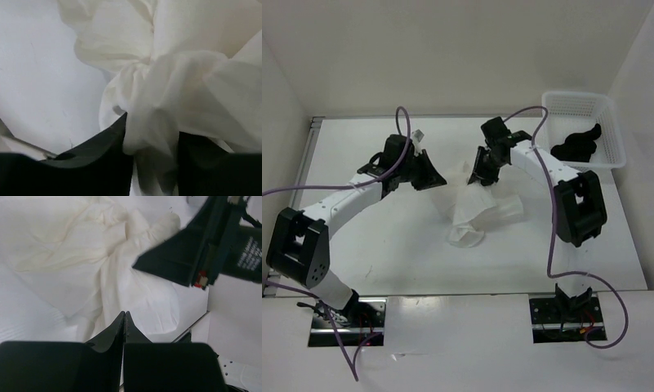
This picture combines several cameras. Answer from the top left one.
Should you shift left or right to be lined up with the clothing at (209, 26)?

For the clothing at (209, 26), it's right.

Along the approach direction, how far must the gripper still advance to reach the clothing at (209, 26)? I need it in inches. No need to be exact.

Looks like 1 inch.

